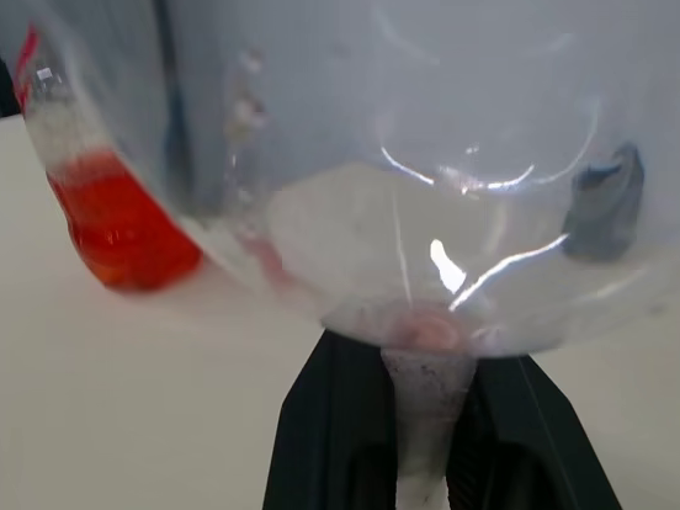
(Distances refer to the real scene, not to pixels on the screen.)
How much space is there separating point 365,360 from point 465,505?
0.026 m

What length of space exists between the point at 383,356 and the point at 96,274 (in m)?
0.238

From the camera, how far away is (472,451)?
0.067 metres

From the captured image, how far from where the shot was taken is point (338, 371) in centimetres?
6.8

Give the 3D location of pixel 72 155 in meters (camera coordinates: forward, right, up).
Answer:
(0.220, -0.121, 0.045)

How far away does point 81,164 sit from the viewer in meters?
0.223

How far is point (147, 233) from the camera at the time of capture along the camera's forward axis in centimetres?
24.9

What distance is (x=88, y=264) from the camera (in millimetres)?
256

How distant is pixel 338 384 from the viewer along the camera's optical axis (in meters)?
0.066

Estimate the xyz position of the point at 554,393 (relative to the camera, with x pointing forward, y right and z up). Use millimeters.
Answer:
(68, 31, -20)

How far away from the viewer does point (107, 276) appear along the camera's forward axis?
0.845ft

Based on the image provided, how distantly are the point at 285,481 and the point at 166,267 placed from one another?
22.4 centimetres

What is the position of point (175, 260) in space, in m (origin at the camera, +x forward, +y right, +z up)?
(0.264, -0.088, -0.003)

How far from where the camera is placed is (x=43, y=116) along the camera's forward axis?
21.2cm

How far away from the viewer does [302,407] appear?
65 mm
